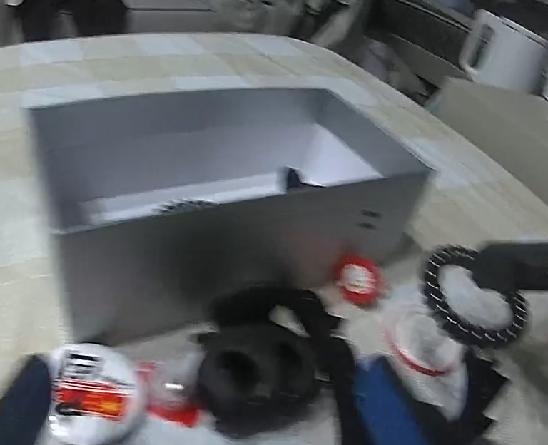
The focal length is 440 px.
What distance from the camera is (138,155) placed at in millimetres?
228

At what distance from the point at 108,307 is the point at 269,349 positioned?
0.199 feet

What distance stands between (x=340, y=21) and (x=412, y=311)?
4.375 feet

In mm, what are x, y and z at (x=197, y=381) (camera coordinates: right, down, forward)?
(-26, 56, 146)

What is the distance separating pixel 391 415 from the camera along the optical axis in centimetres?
9.1

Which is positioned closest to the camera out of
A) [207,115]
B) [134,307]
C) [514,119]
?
[134,307]

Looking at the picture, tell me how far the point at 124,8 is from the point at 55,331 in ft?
3.499

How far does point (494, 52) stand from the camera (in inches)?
34.47

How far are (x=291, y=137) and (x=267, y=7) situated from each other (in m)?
1.045

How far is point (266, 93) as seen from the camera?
251 millimetres

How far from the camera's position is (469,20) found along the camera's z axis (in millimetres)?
1757

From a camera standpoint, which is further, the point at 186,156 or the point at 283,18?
the point at 283,18

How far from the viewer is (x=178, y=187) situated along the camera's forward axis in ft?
0.841

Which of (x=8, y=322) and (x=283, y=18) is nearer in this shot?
(x=8, y=322)

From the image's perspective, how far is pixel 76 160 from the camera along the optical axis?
208 mm

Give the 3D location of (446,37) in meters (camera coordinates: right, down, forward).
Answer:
(0.815, -0.845, 1.788)

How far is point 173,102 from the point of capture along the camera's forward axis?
0.221 meters

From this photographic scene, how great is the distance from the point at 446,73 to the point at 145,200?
1.944m

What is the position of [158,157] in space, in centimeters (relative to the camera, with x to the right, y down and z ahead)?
(-6.3, -3.7, 23.6)

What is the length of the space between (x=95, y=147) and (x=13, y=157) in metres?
0.090

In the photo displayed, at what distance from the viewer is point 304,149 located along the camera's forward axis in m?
0.294

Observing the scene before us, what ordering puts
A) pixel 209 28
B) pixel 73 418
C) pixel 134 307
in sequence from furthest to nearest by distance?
1. pixel 209 28
2. pixel 134 307
3. pixel 73 418

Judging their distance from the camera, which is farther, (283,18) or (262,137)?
(283,18)
